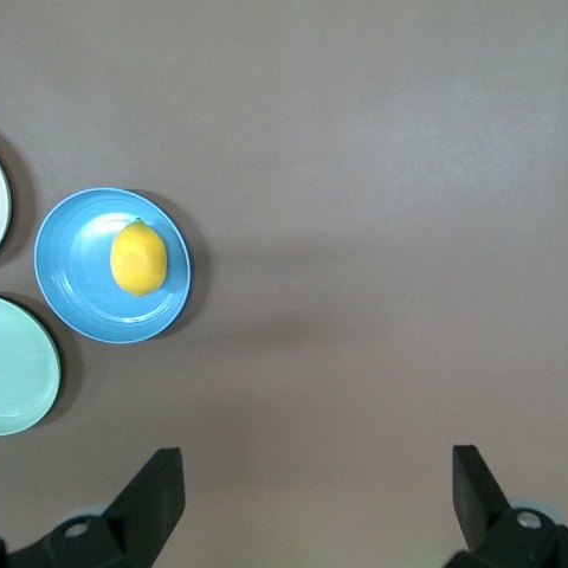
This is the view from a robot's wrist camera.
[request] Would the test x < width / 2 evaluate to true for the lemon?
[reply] yes
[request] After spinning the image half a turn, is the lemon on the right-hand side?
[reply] yes
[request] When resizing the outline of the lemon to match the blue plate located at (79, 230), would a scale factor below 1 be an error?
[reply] yes
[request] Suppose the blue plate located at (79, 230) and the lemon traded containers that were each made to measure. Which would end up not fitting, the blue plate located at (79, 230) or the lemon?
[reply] the blue plate
